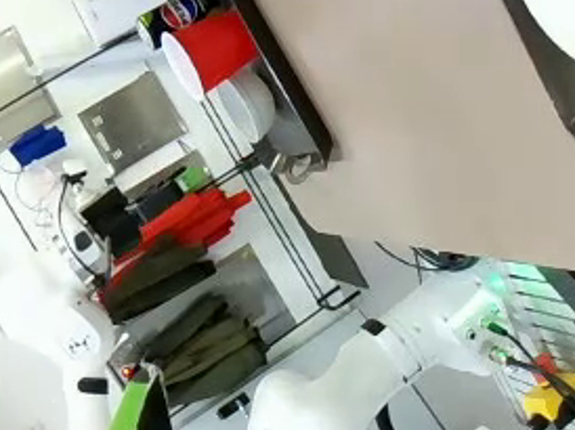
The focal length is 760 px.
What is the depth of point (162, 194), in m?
3.798
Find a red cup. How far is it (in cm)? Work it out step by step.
Location: (210, 51)
Opposite edges: (197, 23), (224, 80)
Size in the image = √((224 - 197)² + (80 - 23)²) = 63 px
Physical size ≈ 8.1 cm
Distance from the camera = focal length × physical size / size in the image = 760 × 8.1 / 63 = 97.7 cm
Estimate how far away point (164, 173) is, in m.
3.800
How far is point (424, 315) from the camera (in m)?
1.127
